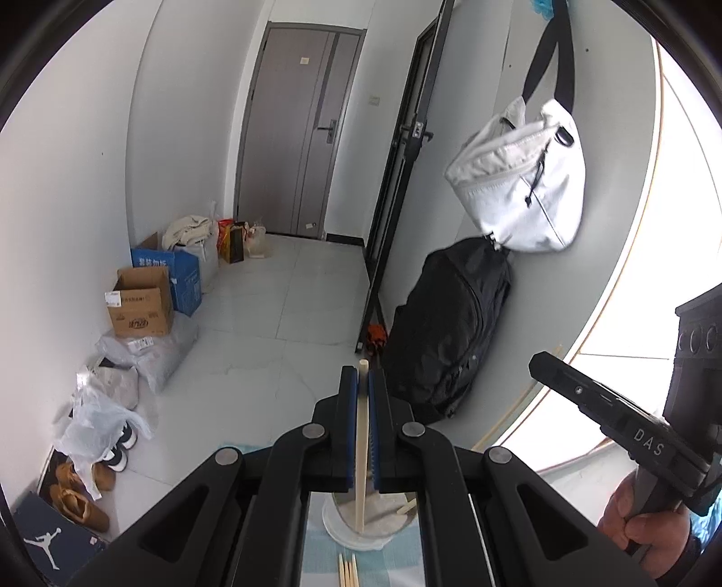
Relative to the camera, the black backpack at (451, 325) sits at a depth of 499 millimeters.
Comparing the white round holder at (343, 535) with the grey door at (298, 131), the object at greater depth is the grey door.
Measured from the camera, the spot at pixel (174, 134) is 1030 millimeters away.
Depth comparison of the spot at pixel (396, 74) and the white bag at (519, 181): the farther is the spot at pixel (396, 74).
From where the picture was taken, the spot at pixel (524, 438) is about 478 millimeters away.
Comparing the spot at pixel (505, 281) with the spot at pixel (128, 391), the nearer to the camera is the spot at pixel (505, 281).
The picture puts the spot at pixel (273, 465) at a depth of 63 millimeters.
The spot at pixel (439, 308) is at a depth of 538 millimeters.
